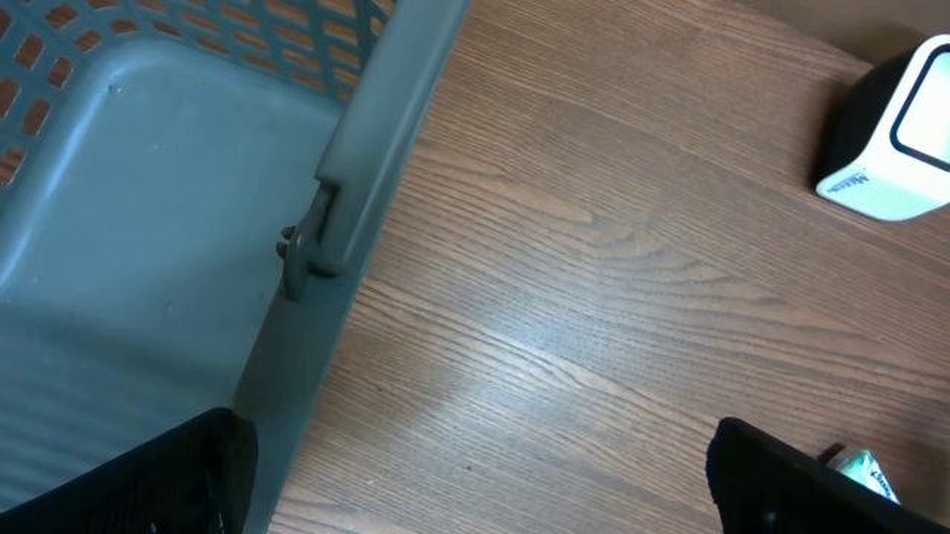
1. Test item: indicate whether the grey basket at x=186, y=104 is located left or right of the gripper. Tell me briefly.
From what I can see, left.
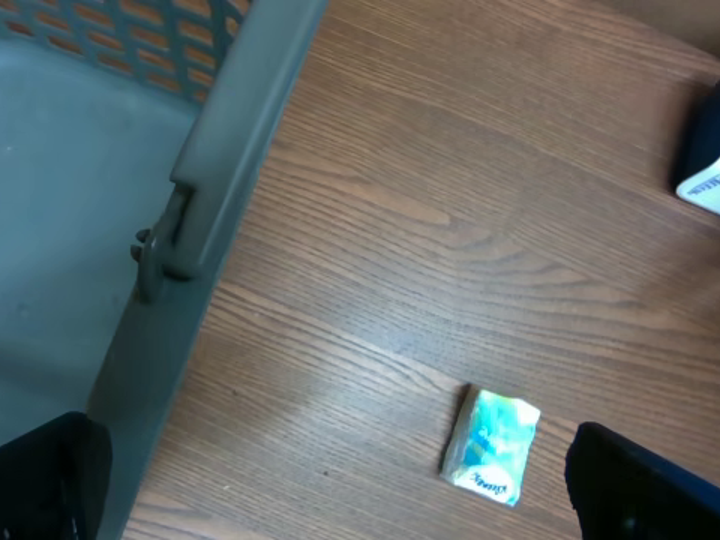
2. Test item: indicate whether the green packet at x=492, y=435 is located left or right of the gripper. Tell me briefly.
From what I can see, right.
